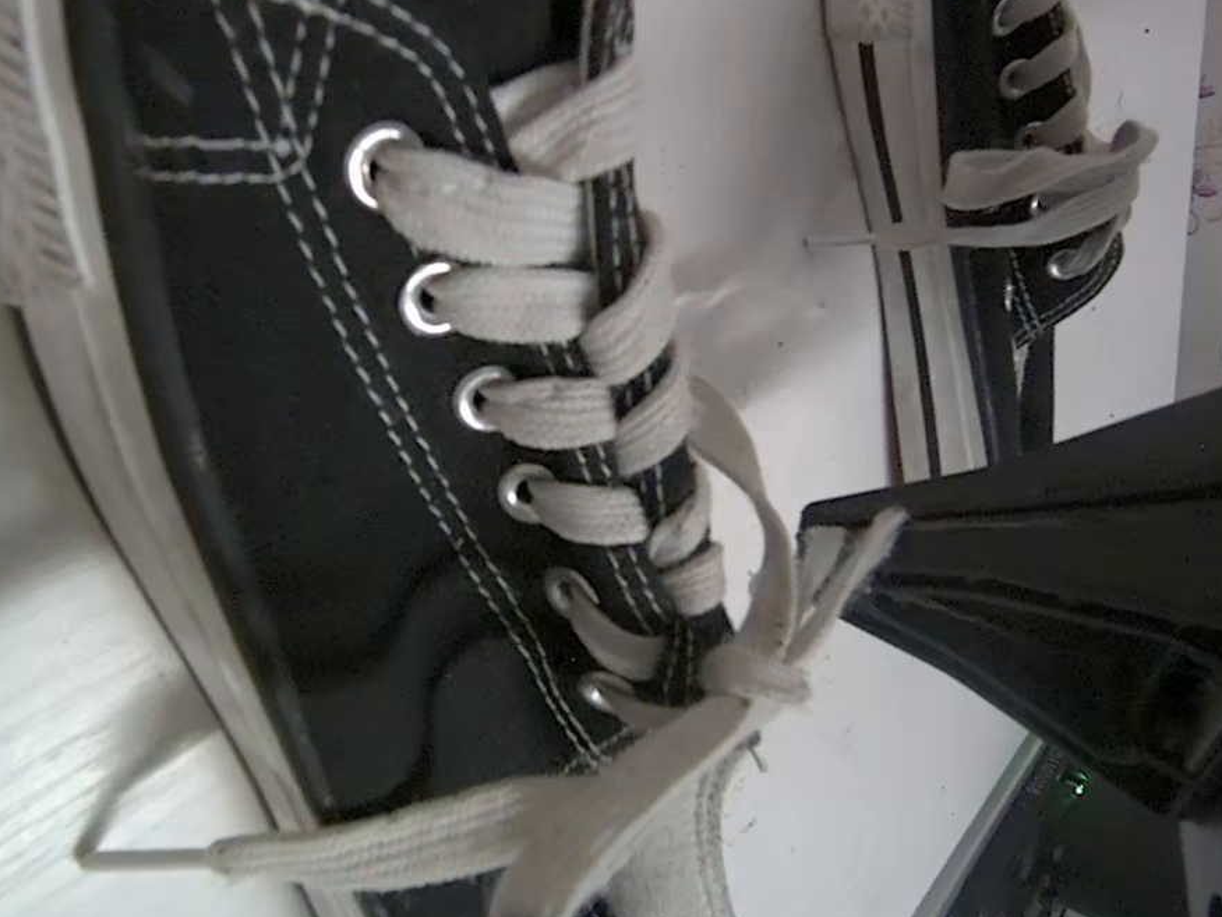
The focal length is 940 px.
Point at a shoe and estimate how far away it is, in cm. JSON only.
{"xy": [992, 183], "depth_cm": 21.5}
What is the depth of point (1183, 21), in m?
0.461
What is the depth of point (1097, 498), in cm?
16.6
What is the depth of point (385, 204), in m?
0.108
